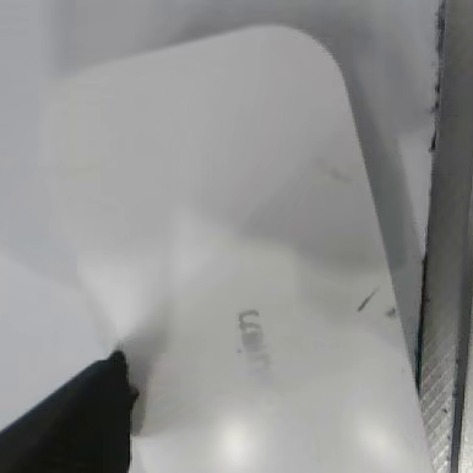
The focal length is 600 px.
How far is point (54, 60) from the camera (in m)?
0.154
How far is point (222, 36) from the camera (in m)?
0.123
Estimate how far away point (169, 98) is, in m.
0.122
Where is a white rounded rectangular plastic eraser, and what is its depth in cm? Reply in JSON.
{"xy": [207, 177], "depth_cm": 12.5}
